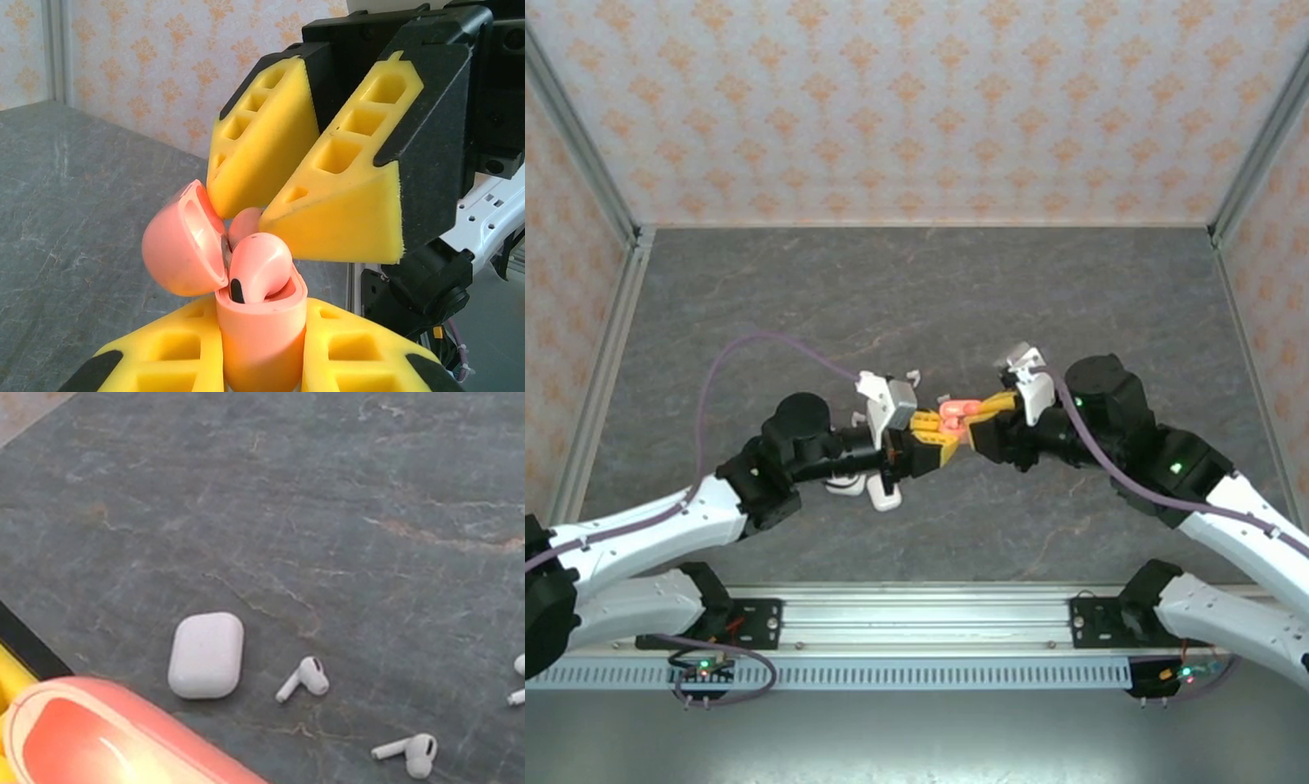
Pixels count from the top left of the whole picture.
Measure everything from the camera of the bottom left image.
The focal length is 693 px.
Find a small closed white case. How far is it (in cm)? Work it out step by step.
Location: (206, 654)
Edge pixels: (171, 653), (241, 658)
Span in the image = sqrt((241 - 171)^2 + (658 - 653)^2) = 70 px
Real span ≈ 4.4 cm
Distance = focal length * real span / span in the image = 693 * 4.4 / 70 = 43.6 cm
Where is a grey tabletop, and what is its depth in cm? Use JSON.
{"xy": [469, 461], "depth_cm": 47.9}
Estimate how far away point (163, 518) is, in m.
0.539
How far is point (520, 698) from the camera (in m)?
0.363
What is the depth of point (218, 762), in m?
0.096
